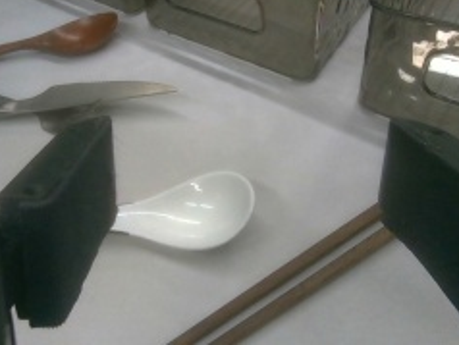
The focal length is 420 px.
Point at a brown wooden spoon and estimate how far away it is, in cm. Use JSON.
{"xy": [22, 45], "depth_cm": 34.2}
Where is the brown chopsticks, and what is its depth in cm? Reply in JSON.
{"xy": [307, 284], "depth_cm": 19.7}
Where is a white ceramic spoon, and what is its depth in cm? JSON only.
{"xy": [193, 211], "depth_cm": 23.3}
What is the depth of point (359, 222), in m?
0.212
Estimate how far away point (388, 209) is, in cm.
9.7
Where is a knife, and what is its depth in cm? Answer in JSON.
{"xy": [41, 103], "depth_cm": 29.3}
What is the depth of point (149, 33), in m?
0.344
